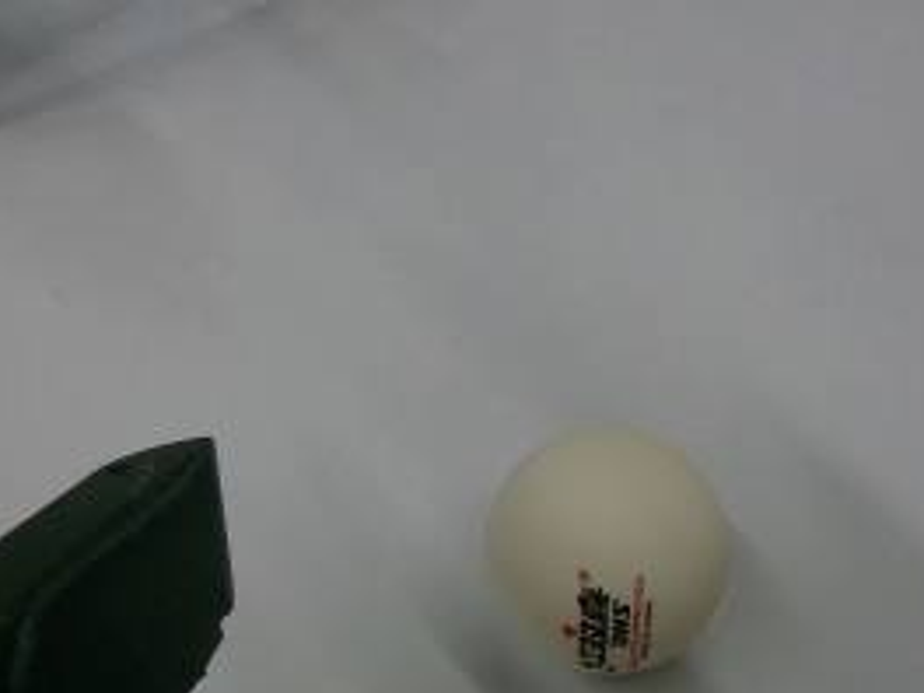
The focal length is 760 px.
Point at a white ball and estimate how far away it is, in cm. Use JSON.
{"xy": [607, 547], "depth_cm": 10.8}
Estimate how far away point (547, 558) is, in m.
0.111
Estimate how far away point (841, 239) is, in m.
0.187
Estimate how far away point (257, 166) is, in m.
0.194
